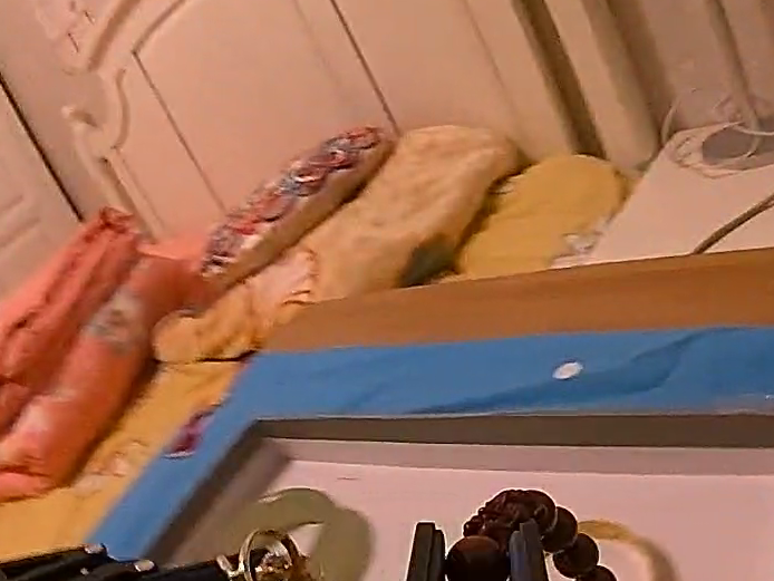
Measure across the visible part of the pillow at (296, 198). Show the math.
Real size ~ 36.2 cm
Opposite edges: (205, 272), (381, 130)
Size in pixels = sqrt((381 - 205)**2 + (272 - 130)**2) = 226 px
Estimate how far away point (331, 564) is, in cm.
29.8
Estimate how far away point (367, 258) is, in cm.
88.9
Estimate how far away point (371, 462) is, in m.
0.343
